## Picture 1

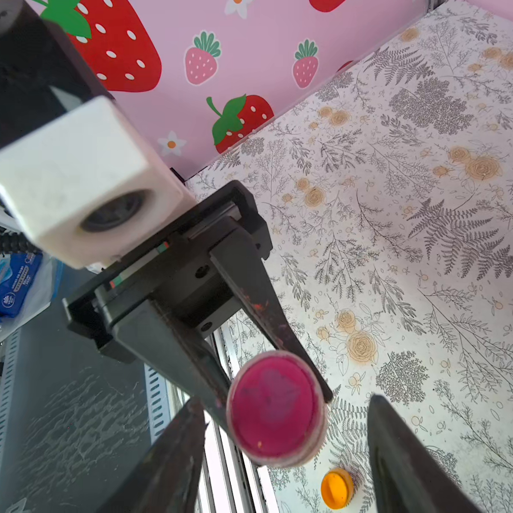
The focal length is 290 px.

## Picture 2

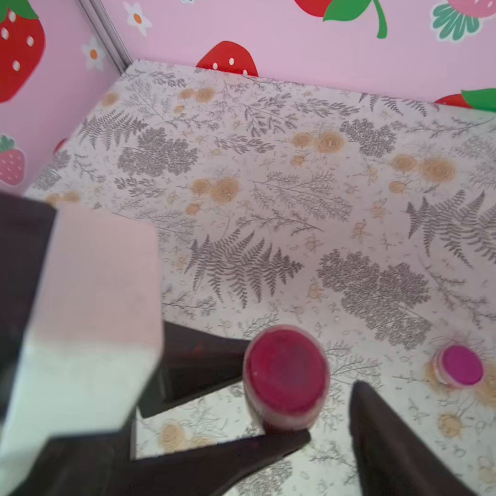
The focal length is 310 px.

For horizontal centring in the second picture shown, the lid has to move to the left.
